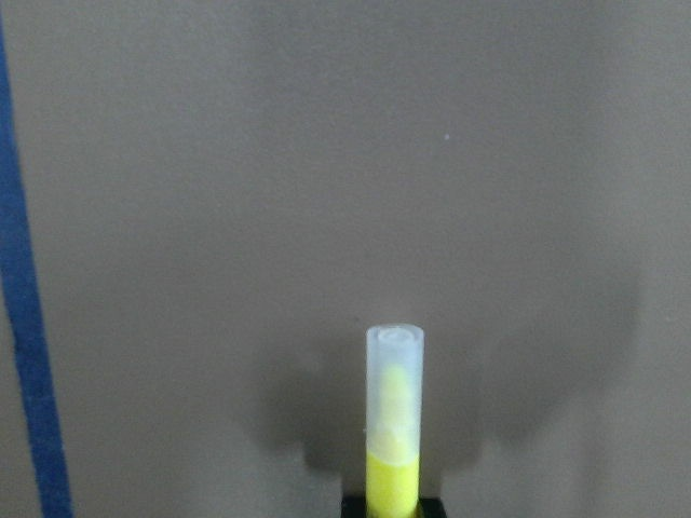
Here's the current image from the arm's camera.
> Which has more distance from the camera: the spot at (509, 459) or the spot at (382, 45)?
the spot at (509, 459)
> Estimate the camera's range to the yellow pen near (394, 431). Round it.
13 centimeters
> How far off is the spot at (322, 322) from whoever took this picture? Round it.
14 centimeters
